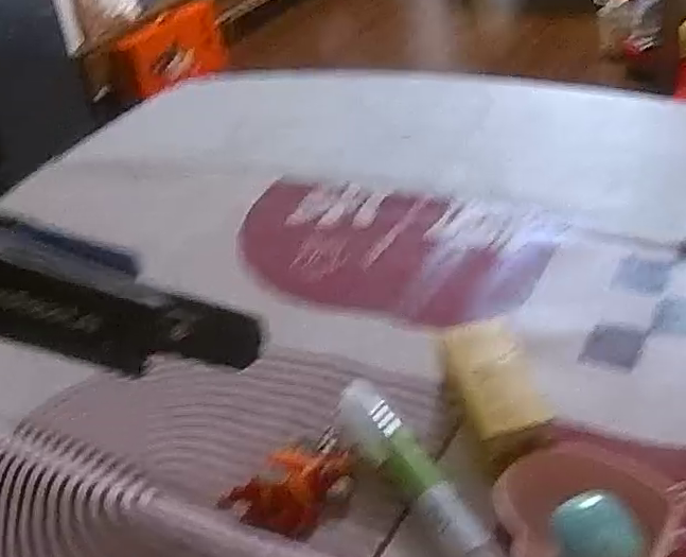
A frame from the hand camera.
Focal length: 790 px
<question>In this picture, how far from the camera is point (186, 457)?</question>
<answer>356 millimetres.</answer>
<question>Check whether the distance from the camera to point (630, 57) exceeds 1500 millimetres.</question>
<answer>Yes.</answer>
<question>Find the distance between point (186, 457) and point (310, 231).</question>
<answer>192 millimetres.</answer>
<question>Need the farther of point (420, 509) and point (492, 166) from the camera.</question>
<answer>Point (492, 166).</answer>
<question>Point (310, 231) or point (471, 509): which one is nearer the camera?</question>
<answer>Point (471, 509).</answer>
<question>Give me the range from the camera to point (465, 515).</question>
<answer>285 millimetres.</answer>
